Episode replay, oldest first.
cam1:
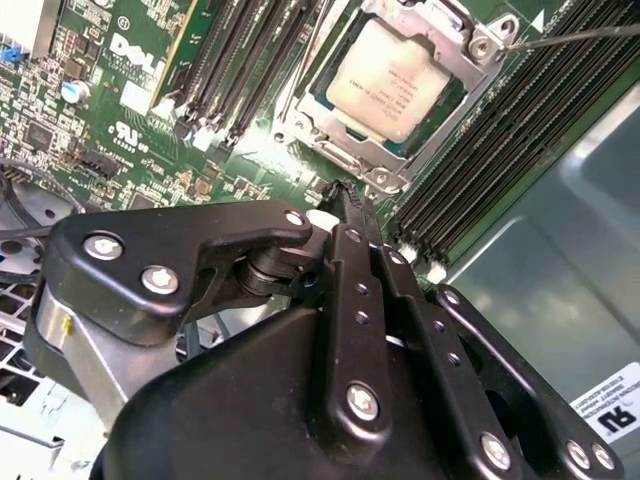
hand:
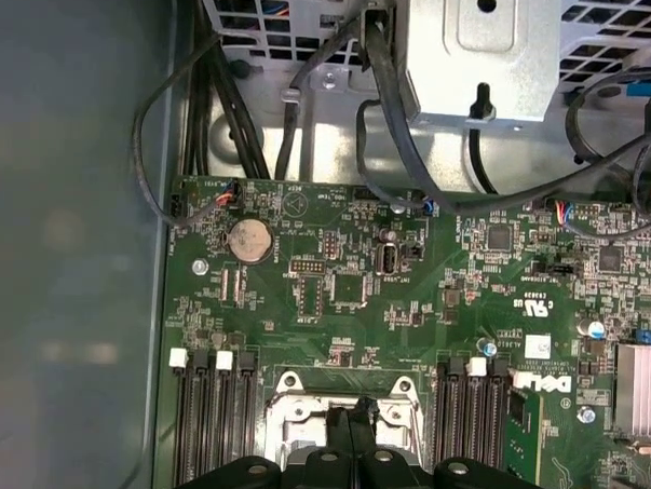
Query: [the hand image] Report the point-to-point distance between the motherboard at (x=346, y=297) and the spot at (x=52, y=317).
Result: approximately 126 mm
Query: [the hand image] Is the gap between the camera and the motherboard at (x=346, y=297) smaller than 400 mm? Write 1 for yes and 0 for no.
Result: 1
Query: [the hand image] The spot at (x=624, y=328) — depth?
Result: approximately 217 mm
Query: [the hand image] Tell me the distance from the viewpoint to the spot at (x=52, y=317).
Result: approximately 120 mm
